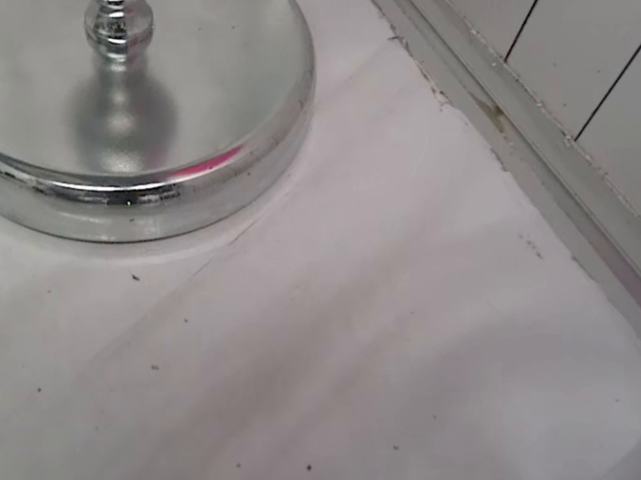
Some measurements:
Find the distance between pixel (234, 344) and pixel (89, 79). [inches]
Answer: ~3.9 in.
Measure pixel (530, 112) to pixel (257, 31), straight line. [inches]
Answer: ~6.0 in.
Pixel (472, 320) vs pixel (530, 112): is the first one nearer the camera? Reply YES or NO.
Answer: YES.
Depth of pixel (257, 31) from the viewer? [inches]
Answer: ~9.3 in.
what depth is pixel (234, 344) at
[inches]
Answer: ~7.5 in.
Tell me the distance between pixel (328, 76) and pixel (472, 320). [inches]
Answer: ~4.1 in.
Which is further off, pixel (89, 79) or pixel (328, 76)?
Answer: Pixel (328, 76).
